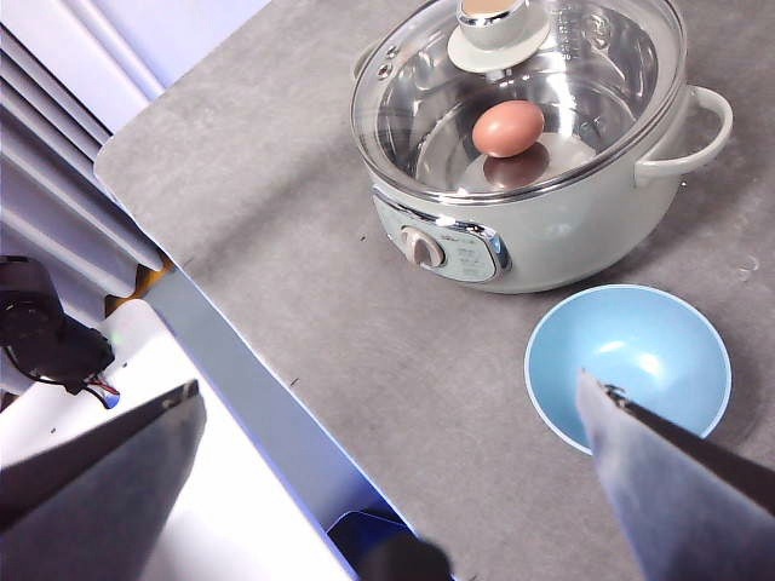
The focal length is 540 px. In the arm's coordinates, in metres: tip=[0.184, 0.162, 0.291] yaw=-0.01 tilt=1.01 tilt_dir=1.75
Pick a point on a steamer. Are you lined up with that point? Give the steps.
Steamer: at (533, 242)
Going straight down, the gripper lands at: (513, 569)
Gap right in the image ≈ 0.044 m
Gap up in the image ≈ 0.180 m
Image right, in the arm's axes = (cos(yaw), sin(yaw)) = (cos(-0.01), sin(-0.01)) = (1.000, -0.010)
Image up, in the arm's axes = (-sin(yaw), cos(yaw)) = (0.010, 1.000)
Move = gap right * image right + gap up * image up = 0.044 * (1.000, -0.010) + 0.180 * (0.010, 1.000) = (0.046, 0.180) m
Target = tip + move = (0.184, 0.162) + (0.046, 0.180) = (0.230, 0.342) m
Distance to move = sqrt(0.046^2 + 0.180^2) = 0.186 m
Lined up (within 0.02 m)? 0.186 >= 0.02, so no
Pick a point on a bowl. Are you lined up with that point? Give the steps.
Bowl: at (629, 364)
Going straight down, the gripper lands at: (513, 569)
Gap right in the image ≈ 0.097 m
Gap up in the image ≈ 0.122 m
Image right, in the arm's axes = (cos(yaw), sin(yaw)) = (cos(-0.01), sin(-0.01)) = (1.000, -0.010)
Image up, in the arm's axes = (-sin(yaw), cos(yaw)) = (0.010, 1.000)
Move = gap right * image right + gap up * image up = 0.097 * (1.000, -0.010) + 0.122 * (0.010, 1.000) = (0.098, 0.121) m
Target = tip + move = (0.184, 0.162) + (0.098, 0.121) = (0.282, 0.283) m
Distance to move = sqrt(0.098^2 + 0.121^2) = 0.156 m
Lined up (within 0.02 m)? 0.156 >= 0.02, so no
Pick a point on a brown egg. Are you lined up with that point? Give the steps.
Brown egg: at (507, 127)
Going straight down, the gripper lands at: (513, 569)
Gap right in the image ≈ 0.040 m
Gap up in the image ≈ 0.291 m
Image right, in the arm's axes = (cos(yaw), sin(yaw)) = (cos(-0.01), sin(-0.01)) = (1.000, -0.010)
Image up, in the arm's axes = (-sin(yaw), cos(yaw)) = (0.010, 1.000)
Move = gap right * image right + gap up * image up = 0.040 * (1.000, -0.010) + 0.291 * (0.010, 1.000) = (0.043, 0.291) m
Target = tip + move = (0.184, 0.162) + (0.043, 0.291) = (0.227, 0.453) m
Distance to move = sqrt(0.043^2 + 0.291^2) = 0.294 m
Lined up (within 0.02 m)? 0.294 >= 0.02, so no
